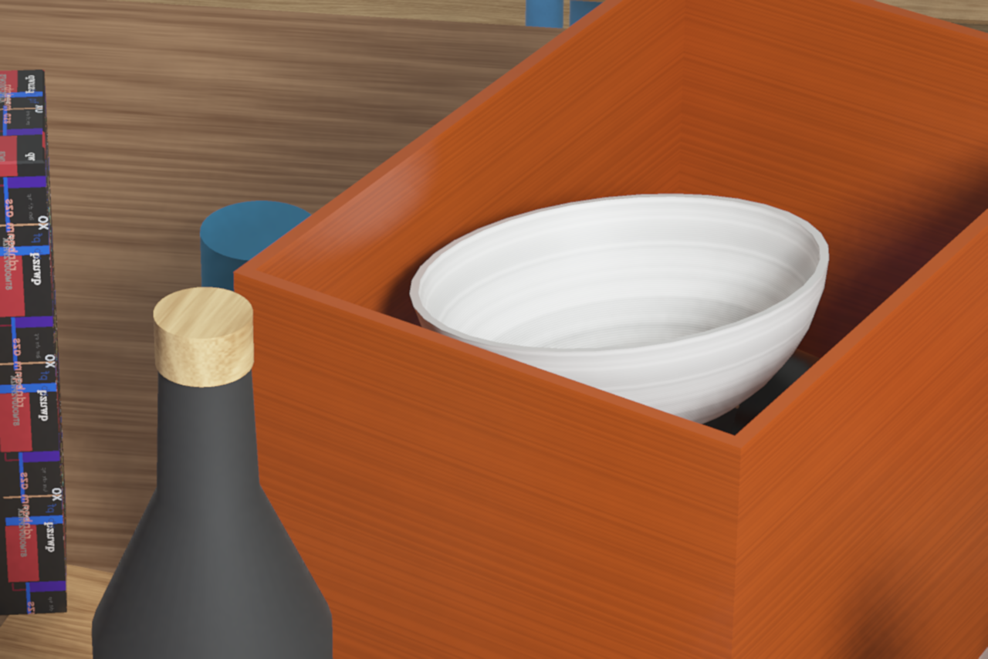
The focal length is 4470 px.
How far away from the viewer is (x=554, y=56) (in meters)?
1.67

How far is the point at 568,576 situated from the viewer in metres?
1.50

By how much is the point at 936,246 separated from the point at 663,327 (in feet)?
0.51

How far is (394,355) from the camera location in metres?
1.50

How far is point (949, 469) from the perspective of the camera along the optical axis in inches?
62.80

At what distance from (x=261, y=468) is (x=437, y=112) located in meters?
0.55

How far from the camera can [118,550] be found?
1773mm

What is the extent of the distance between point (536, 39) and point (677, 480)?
0.72m

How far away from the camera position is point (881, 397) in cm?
152.2

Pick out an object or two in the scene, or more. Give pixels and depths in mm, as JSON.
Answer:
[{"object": "bowl", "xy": [635, 295], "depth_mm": 1636}]

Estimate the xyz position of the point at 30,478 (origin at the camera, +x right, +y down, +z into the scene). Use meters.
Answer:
(-0.176, 0.057, 1.699)

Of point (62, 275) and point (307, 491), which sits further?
point (62, 275)

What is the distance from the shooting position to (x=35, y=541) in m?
1.71

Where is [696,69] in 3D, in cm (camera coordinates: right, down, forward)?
(8.0, -10.2, 175.8)

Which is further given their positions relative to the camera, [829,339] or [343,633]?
[829,339]

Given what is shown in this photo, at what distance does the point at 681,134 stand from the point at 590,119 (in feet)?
0.26

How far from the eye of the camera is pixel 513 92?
1.65 m

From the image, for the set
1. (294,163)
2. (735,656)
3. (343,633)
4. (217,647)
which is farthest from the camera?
(294,163)
